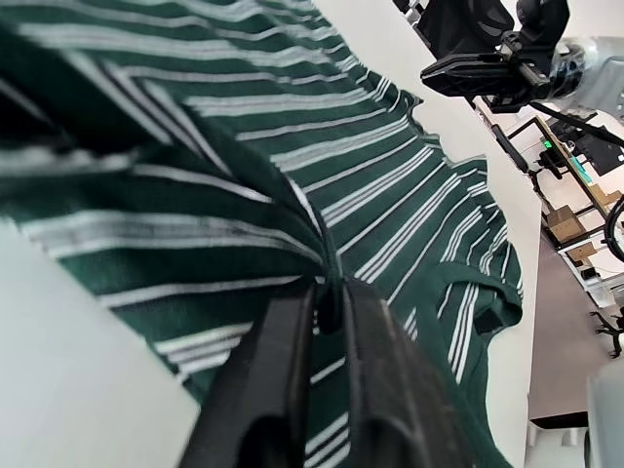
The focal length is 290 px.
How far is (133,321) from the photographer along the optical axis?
0.087m

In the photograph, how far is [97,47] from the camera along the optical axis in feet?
0.368

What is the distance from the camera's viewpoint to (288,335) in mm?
66

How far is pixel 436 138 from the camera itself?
332 millimetres

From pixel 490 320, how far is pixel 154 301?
0.237 meters

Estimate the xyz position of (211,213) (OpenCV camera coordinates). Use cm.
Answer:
(-3.8, -1.5, 10.5)

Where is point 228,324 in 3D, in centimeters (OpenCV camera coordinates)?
(-2.9, 2.3, 9.6)

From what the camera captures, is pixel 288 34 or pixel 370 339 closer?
pixel 370 339

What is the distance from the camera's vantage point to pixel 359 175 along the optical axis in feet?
0.675

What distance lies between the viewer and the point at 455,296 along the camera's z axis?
0.211 m

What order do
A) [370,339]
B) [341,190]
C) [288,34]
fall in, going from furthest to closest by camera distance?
[288,34]
[341,190]
[370,339]

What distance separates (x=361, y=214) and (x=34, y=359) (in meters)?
0.158

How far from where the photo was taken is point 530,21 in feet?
0.838

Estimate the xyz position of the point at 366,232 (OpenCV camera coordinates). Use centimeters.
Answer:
(3.0, -1.3, 18.0)

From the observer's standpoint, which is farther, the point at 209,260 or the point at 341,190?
the point at 341,190

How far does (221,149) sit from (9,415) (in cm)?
9.9

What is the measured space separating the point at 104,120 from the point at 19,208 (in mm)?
42

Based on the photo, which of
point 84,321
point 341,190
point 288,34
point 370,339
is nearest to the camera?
point 370,339

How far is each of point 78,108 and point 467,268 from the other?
9.95 inches

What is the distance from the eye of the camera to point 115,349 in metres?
0.090

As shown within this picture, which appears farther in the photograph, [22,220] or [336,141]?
[336,141]

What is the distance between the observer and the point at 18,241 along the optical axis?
8.3 cm

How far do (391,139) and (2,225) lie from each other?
26.5 centimetres
